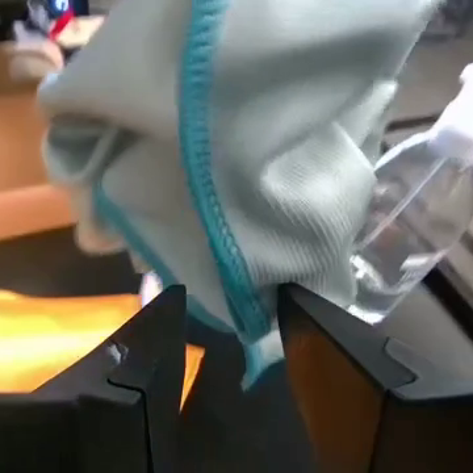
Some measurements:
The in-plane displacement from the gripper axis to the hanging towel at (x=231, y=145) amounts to 0.004 metres left and 0.040 metres up.
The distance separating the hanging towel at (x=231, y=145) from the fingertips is 0.041 metres.
